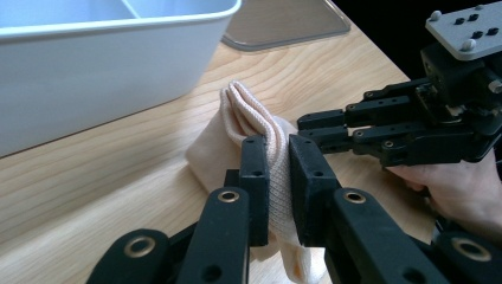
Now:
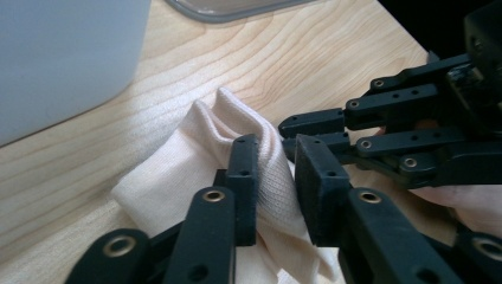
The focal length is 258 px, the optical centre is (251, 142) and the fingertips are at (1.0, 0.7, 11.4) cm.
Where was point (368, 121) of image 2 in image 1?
[362, 120]
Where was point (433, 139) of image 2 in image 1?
[405, 129]
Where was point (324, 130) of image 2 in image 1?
[330, 124]
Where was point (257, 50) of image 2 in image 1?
[278, 71]
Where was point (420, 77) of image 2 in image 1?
[398, 91]
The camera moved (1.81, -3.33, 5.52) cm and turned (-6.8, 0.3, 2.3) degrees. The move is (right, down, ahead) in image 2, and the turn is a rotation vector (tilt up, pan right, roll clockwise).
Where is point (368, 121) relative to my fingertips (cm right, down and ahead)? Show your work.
Same point in image 1: (362, 120)
Lens distortion: small
With the camera's turn undone = (362, 120) rotated by (6.8, -0.3, -2.3) degrees = (361, 84)
Parallax in y = 84 - 121 = -37 px
Pixels from centre = 84 - 142 = -58 px
Depth = (focal length * move down - pixels from centre * move ahead) / parallax = (258 * (-3.33) - (-58) * 5.52) / (-37) = (-859.14 - (-320.16)) / (-37) = -538.98 / (-37) = 14.6 cm
Right of the camera = (x - centre x) * depth / focal length = (368 - 251) * 14.6 / 258 = 6.6 cm
Down from the camera = (y - centre y) * depth / focal length = (121 - 142) * 14.6 / 258 = -1.2 cm
Offset = (right, down, depth) - fingertips = (6.6, -1.2, 14.6) - (1.0, 0.7, 11.4) = (5.6, -1.9, 3.2) cm
Would closing now pinch that exact spot? no
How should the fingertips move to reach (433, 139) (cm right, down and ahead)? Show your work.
Same point in image 1: (405, 129)
Lens distortion: small
With the camera's turn undone = (405, 129) rotated by (6.8, -0.3, -2.3) degrees = (404, 92)
Parallax in y = 92 - 139 = -47 px
Pixels from centre = 92 - 142 = -50 px
Depth = (focal length * move down - pixels from centre * move ahead) / parallax = (258 * (-3.33) - (-50) * 5.52) / (-47) = (-859.14 - (-276)) / (-47) = -583.14 / (-47) = 12.4 cm
Right of the camera: about 8.9 cm
Down from the camera: about -0.2 cm
Offset = (right, down, depth) - fingertips = (8.9, -0.2, 12.4) - (1.0, 0.7, 11.4) = (7.9, -0.9, 1.0) cm
Would closing now pinch that exact spot? no
